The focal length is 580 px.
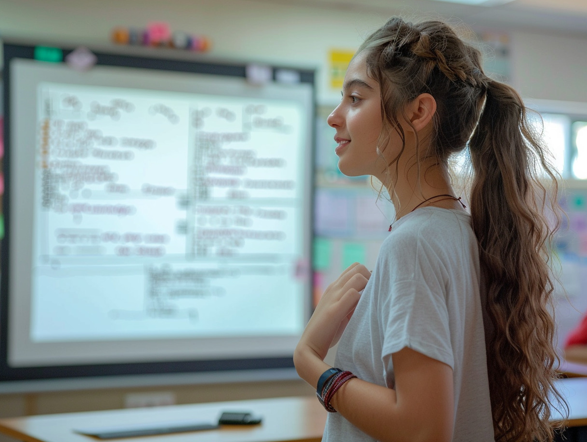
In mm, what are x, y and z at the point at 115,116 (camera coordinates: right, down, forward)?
(-927, -545, 3025)

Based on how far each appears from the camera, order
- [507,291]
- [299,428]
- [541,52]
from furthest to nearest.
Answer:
[541,52]
[299,428]
[507,291]

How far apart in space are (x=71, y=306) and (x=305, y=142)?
154 centimetres

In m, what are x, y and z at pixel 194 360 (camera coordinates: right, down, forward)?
(-0.53, 0.75, 3.13)

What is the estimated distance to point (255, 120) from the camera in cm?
327

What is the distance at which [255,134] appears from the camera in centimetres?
327

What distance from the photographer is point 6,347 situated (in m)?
2.82

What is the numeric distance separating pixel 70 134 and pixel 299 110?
49.3 inches

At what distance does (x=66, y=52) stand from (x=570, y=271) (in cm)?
349

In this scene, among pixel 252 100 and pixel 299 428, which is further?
pixel 252 100

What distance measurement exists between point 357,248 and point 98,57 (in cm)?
180

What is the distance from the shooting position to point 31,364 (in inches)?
113

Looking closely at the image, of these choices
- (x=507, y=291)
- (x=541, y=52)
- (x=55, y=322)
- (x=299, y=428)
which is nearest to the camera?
(x=507, y=291)

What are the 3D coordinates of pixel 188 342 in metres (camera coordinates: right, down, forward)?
(-0.57, 0.65, 3.12)

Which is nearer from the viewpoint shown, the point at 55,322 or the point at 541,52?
the point at 55,322

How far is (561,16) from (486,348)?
3167 mm

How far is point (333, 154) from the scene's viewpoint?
344cm

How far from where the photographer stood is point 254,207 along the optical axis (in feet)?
10.7

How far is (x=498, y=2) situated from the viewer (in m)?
3.27

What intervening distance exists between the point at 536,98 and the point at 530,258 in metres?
3.10

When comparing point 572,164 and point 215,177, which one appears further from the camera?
point 572,164

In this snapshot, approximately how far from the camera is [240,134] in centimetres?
324

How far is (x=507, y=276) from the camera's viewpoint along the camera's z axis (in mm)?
1018
